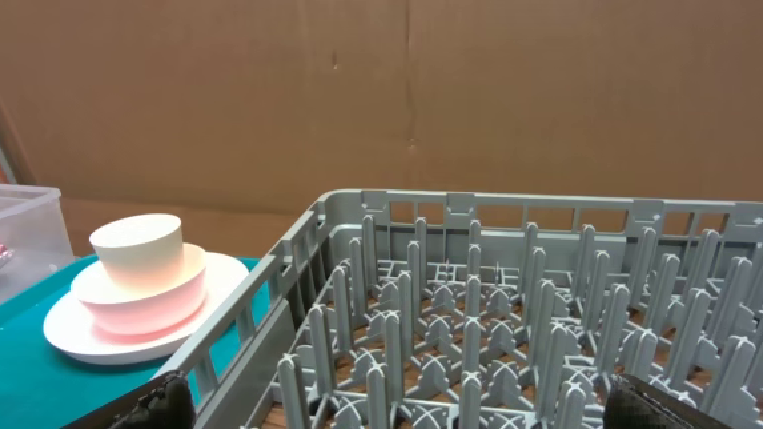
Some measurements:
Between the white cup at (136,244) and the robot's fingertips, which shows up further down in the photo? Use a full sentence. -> In the photo, the robot's fingertips appear further down.
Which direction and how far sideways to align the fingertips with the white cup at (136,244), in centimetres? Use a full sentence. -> The lateral move that lines the hand up with the white cup at (136,244) is 23.5 centimetres to the left.
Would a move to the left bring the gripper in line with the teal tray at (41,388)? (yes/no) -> Yes
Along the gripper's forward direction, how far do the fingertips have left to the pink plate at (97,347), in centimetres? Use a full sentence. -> In the pointing direction, the distance still to close between the jaws and the pink plate at (97,347) is 22.4 centimetres.
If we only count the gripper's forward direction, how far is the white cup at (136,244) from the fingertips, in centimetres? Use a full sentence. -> The white cup at (136,244) lies ahead of the gripper tips, along the gripper axis, by 27.3 centimetres.
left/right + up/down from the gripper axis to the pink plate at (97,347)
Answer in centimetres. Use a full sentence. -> To line the gripper up with the pink plate at (97,347) in its own frame, it should move 26.1 centimetres to the left and 16.8 centimetres down.
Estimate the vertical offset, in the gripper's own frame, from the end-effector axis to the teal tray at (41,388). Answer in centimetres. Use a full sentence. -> For the arm to point straight at the teal tray at (41,388), its up/down shift in the gripper's own frame is 19.0 centimetres down.
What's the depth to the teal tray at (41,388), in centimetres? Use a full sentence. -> Seen from the camera, the teal tray at (41,388) lies at a depth of 35.5 centimetres.
